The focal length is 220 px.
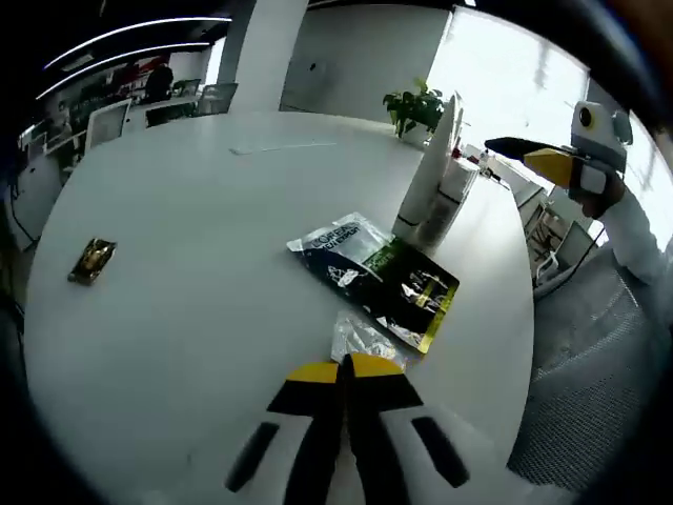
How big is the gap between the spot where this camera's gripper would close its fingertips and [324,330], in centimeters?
3.3

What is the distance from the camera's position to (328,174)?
37.5 cm

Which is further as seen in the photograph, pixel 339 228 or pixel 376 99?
pixel 376 99

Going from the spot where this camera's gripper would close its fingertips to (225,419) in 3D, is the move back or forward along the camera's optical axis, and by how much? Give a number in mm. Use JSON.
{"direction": "back", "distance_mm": 34}

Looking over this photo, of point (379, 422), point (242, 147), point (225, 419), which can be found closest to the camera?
point (379, 422)

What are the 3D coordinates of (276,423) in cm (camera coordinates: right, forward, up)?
(-2.1, 5.3, -5.4)

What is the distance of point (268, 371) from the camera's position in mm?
122

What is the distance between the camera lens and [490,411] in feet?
0.387

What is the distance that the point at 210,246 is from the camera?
18.7 centimetres

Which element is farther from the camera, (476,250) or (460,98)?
(476,250)

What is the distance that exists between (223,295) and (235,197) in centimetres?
15.3

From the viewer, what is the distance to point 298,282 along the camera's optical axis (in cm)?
18.4

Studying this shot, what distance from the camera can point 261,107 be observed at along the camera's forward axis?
2.252 m

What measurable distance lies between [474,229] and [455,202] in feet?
0.694

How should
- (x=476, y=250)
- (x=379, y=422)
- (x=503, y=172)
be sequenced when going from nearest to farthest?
(x=379, y=422) < (x=476, y=250) < (x=503, y=172)

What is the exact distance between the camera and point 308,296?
0.577ft

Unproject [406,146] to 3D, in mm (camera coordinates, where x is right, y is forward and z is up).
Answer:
(276, 841, 450)

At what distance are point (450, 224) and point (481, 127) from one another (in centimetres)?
237.8

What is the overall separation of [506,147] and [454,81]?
252.3 centimetres

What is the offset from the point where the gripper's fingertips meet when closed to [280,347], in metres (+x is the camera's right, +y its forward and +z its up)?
(-0.039, 0.013, -0.014)

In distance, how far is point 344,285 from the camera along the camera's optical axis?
190 millimetres

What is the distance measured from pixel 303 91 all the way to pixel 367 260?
11.544ft

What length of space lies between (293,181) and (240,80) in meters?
2.613

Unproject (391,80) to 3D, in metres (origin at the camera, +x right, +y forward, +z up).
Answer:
(0.595, 1.999, 2.037)

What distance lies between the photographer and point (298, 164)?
0.381 meters

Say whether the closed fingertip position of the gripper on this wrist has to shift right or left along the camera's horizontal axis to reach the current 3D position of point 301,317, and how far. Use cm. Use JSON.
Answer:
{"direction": "left", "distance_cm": 2.7}

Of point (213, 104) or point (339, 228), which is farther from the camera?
point (213, 104)
